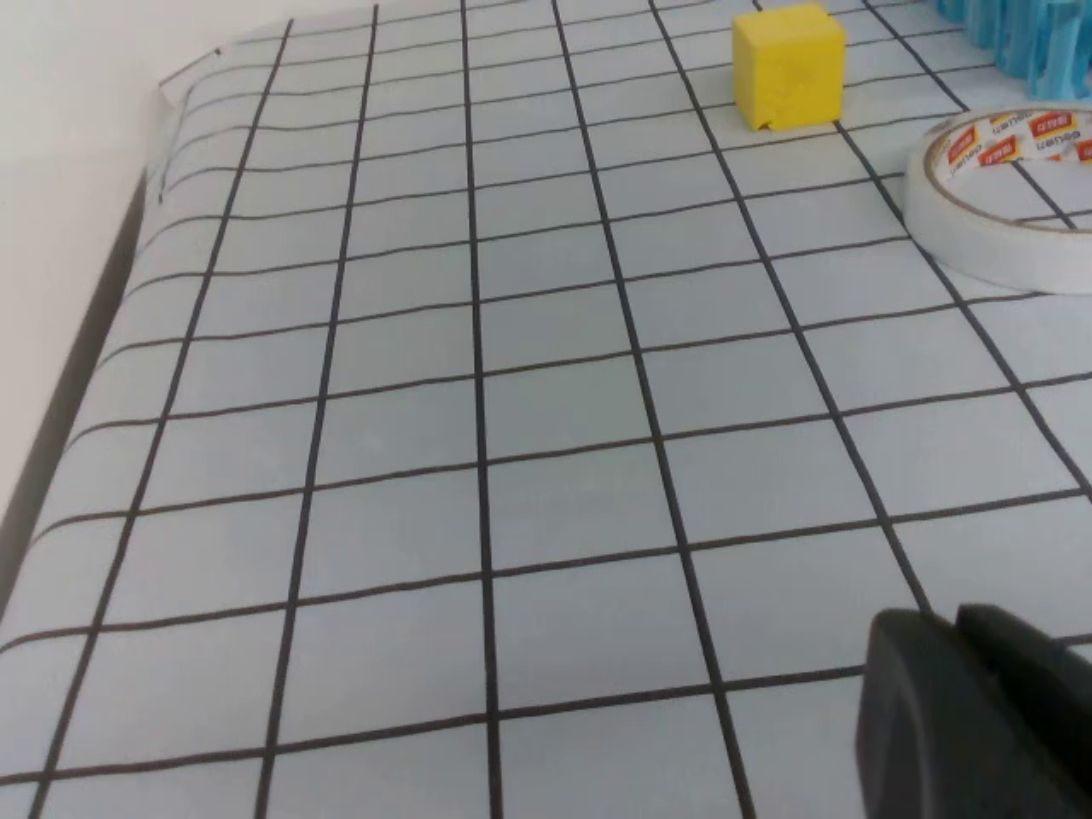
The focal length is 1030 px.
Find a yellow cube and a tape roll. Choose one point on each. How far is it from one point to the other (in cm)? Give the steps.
Yellow cube: pixel (787, 50), depth ≈ 41.1 cm
Tape roll: pixel (1002, 251), depth ≈ 32.4 cm
Offset in the image plane ≈ 10.5 cm
Depth offset = 41.1 − 32.4 = 8.7 cm
Distance = √(offset in the image plane² + depth offset²) = √(10.5² + 8.7²) = 13.6 cm
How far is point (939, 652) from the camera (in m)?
0.100
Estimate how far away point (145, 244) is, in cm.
43.1
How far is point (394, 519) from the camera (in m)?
0.281
